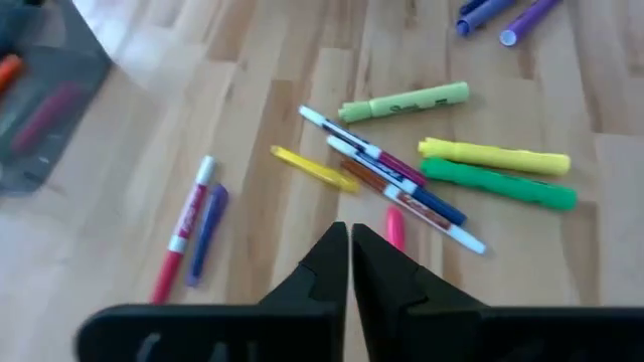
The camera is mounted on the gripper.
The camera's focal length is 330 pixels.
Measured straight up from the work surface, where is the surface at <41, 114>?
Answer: About 3.1cm
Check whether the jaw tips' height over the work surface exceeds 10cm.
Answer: Yes
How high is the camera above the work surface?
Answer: About 26.5cm
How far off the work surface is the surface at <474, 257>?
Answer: About 0.0cm
